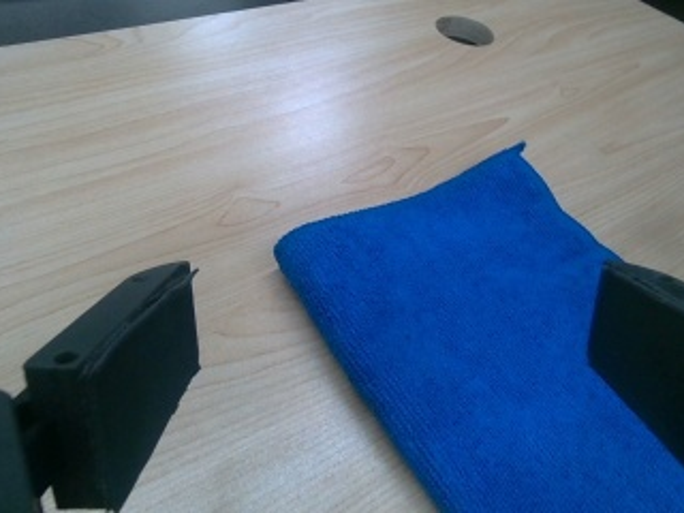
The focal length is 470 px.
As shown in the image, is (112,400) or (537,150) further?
(537,150)

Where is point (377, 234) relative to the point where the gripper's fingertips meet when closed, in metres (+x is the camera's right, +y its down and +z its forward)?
(0.006, -0.017, 0.091)

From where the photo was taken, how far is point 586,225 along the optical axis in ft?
0.819

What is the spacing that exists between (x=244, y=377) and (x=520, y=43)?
35.0cm

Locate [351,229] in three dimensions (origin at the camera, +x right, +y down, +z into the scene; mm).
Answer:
(4, -11, 199)

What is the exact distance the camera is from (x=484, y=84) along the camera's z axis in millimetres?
327

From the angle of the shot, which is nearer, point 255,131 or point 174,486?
point 174,486

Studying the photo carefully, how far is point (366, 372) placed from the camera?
0.534 feet

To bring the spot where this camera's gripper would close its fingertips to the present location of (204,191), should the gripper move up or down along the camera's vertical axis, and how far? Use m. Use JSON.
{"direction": "up", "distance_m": 0.039}

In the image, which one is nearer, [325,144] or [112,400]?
[112,400]

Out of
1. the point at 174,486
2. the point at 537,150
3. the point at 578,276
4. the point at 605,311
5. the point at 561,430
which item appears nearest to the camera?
the point at 605,311

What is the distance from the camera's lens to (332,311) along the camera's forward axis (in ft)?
0.571

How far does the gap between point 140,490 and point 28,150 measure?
0.572 ft

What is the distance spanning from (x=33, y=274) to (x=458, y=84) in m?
0.278

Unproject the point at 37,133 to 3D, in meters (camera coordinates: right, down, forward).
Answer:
(-0.154, -0.062, 0.234)

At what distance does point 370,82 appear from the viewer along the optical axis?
0.307 m

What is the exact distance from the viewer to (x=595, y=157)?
11.45 inches

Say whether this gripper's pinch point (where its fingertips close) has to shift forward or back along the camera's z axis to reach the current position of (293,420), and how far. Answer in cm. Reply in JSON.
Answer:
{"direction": "forward", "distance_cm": 5.0}

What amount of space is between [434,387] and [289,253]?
0.076 meters

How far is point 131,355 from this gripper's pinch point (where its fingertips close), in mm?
61

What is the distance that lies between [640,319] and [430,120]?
227 millimetres

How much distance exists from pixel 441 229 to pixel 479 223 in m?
0.021

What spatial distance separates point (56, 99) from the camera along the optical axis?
252mm

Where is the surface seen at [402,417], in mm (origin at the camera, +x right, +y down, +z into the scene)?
(20, 54, 156)

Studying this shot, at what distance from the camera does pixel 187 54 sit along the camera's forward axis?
0.298m

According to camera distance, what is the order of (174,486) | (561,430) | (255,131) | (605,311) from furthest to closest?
(255,131)
(561,430)
(174,486)
(605,311)

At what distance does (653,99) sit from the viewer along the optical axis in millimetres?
350
